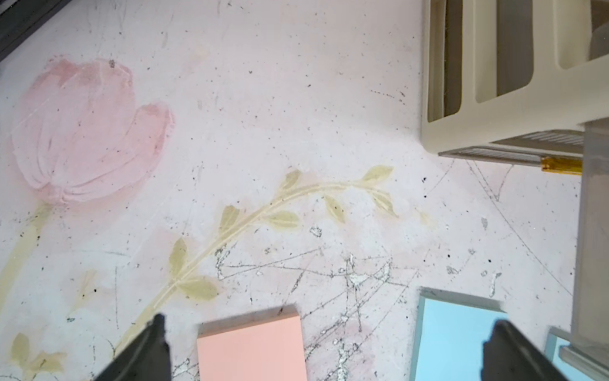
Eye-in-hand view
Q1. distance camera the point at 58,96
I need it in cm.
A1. Around 30.7 cm.

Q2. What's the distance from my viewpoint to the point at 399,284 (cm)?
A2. Approximately 34.2 cm.

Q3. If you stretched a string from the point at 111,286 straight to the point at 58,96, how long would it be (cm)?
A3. That's roughly 13.9 cm.

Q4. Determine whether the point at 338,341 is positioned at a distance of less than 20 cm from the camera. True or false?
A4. False.

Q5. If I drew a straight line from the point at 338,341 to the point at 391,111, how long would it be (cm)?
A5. approx 18.3 cm

